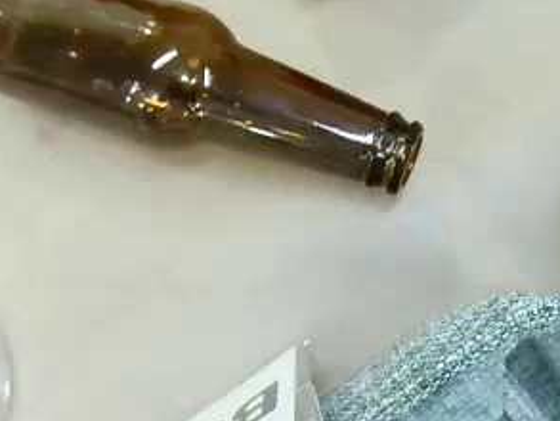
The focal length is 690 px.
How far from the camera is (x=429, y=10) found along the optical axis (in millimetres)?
265

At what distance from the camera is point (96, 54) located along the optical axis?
242 mm

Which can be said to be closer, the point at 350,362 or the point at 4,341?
the point at 350,362

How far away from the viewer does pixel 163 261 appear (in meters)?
0.27

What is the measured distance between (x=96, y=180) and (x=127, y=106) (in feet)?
0.15

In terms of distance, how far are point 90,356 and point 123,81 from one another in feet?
0.36

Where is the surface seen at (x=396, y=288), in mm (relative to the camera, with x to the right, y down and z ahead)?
(42, 28, 247)

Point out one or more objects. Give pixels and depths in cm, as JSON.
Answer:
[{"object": "Bottle bin", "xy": [457, 360], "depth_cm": 16.8}]

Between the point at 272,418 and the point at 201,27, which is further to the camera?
the point at 201,27

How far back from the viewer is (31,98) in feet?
0.97

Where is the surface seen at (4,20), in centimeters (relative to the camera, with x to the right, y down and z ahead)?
(-10.6, -7.6, 25.0)

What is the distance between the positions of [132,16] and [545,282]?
177 millimetres

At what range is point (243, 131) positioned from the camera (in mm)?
243

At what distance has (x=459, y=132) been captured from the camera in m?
0.25

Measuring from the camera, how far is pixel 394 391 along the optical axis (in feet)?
0.56

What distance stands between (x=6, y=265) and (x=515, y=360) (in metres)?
0.21

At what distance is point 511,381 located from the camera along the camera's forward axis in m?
0.22

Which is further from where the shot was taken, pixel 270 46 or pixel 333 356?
pixel 270 46
